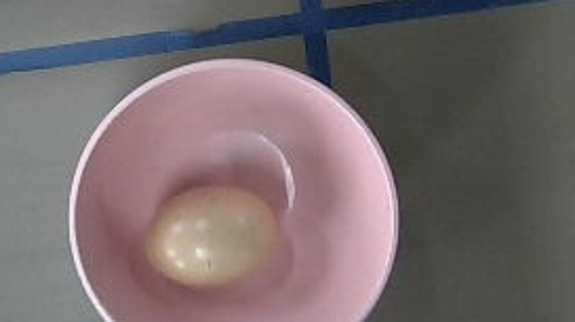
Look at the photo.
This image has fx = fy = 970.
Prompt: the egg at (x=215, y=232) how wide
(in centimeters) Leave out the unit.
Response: 5.7

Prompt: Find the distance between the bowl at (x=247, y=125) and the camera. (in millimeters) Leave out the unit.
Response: 437

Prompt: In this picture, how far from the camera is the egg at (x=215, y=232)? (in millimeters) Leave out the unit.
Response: 418

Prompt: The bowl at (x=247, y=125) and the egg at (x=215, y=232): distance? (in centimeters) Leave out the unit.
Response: 5.1

